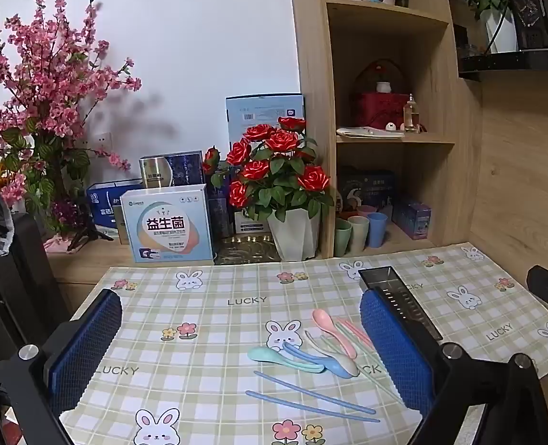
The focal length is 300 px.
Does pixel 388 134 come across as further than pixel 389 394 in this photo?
Yes

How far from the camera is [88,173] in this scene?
1.057m

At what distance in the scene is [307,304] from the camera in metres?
0.672

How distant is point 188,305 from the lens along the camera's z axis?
0.670 m

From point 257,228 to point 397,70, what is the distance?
0.812 meters

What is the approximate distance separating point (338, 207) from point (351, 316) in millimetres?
491

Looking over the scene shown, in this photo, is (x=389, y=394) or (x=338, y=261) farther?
(x=338, y=261)

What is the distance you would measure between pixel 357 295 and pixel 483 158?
2.063 feet

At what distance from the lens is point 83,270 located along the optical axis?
858 mm

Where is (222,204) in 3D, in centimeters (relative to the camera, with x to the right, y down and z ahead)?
(-17.7, -6.2, 100.8)

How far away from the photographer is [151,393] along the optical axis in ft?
1.378

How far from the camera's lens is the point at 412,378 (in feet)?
0.246

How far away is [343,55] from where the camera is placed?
0.951 metres

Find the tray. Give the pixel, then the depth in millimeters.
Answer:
(382,277), 700 millimeters

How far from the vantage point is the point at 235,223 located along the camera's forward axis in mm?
1094

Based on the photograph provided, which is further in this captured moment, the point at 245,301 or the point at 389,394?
the point at 245,301

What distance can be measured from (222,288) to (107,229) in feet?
2.136

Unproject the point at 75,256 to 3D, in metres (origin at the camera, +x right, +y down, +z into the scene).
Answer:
(-0.744, 0.142, 0.932)

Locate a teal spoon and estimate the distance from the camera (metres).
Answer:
(265, 354), 0.527 metres
